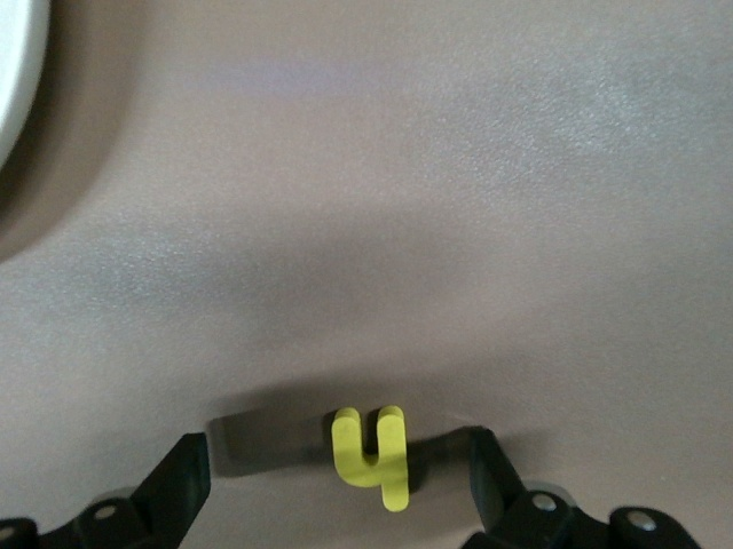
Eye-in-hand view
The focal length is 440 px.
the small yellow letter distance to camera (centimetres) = 13.9
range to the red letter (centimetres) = Not in frame.
